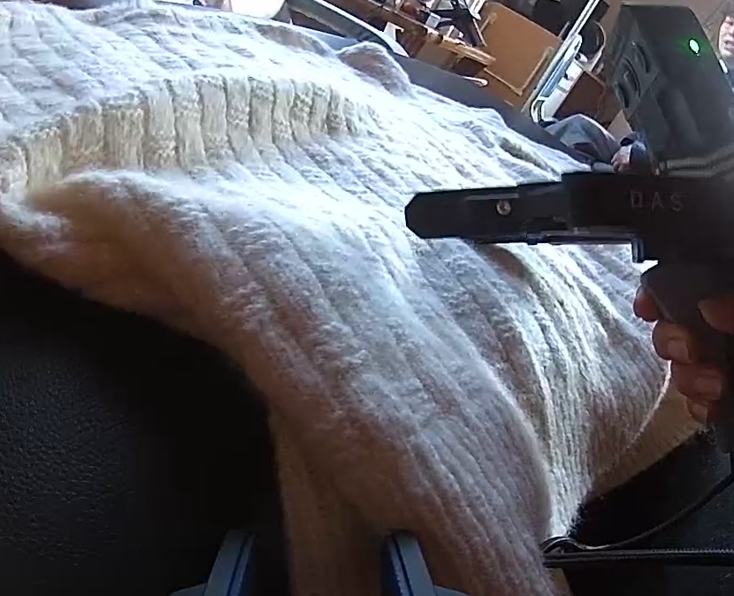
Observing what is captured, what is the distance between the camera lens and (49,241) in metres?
0.14

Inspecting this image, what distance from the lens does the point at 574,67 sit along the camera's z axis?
2.43 m

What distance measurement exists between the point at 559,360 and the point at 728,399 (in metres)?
0.08

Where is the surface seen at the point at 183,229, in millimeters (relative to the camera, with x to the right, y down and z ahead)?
(-49, -20, 141)

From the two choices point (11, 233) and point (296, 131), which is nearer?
point (11, 233)

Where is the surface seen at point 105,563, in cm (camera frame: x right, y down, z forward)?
(-5.5, 5.5, 9.6)

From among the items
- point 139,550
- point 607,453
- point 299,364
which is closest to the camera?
point 139,550

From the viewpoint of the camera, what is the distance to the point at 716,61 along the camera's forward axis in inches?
7.03

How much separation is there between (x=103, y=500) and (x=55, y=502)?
1.2cm

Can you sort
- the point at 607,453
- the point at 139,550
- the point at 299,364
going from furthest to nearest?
the point at 607,453 → the point at 299,364 → the point at 139,550

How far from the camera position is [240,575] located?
91mm

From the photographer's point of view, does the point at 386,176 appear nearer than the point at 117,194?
No

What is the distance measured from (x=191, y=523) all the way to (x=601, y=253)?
33.8 centimetres

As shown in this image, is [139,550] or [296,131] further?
[296,131]

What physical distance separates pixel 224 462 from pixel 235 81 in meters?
0.18

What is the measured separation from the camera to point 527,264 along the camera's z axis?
27.8 cm

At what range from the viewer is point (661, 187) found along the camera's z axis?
0.17 meters

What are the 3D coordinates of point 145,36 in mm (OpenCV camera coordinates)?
(-145, -189, 327)

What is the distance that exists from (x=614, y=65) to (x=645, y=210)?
0.10 m

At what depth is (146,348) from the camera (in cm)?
14.3

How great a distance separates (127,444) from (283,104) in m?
0.20

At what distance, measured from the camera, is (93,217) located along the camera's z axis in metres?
0.14

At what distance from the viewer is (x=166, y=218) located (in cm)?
14.2
